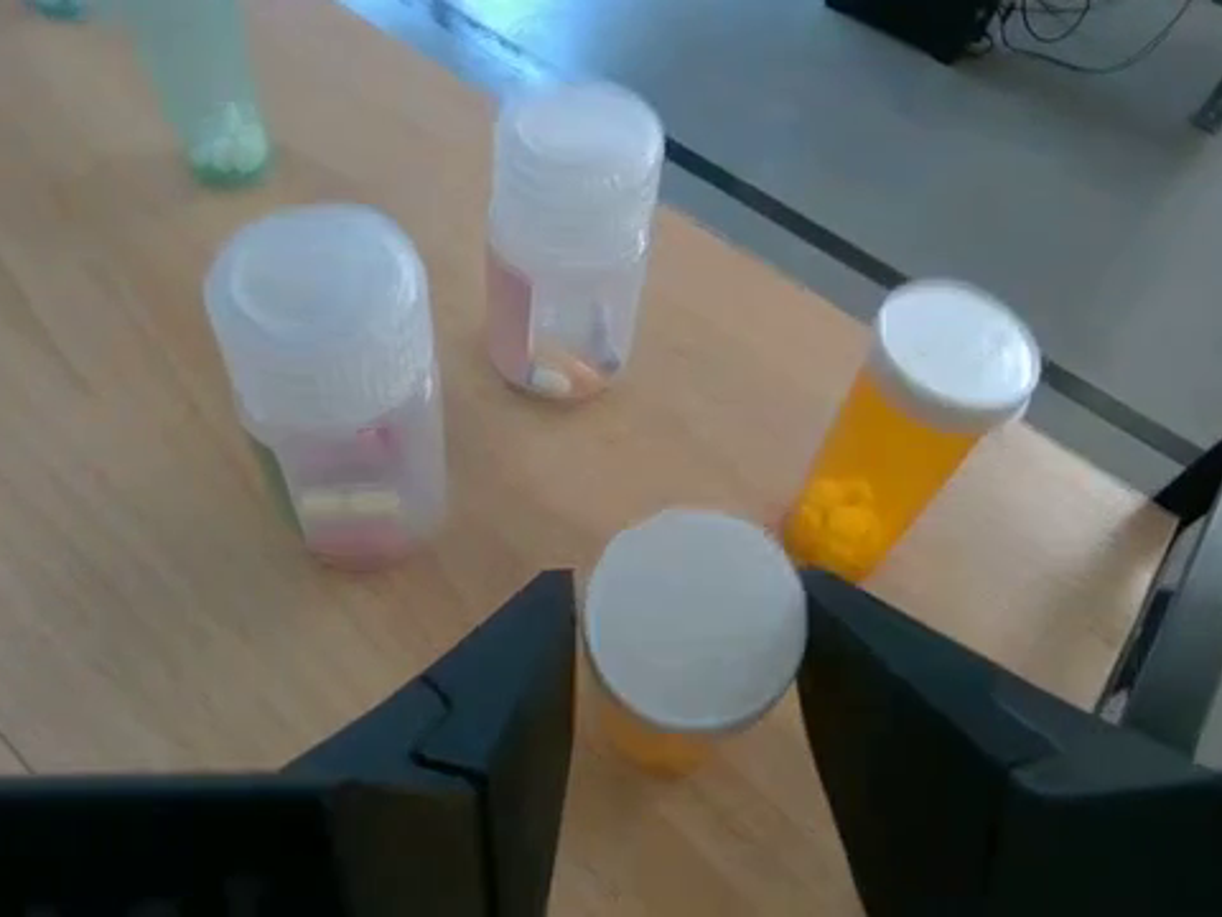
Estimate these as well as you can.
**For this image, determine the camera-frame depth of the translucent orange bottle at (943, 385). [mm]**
125 mm

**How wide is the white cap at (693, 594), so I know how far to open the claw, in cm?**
2.5 cm

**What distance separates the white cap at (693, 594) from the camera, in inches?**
3.8 in

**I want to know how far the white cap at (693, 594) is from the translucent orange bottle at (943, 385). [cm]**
5.7 cm

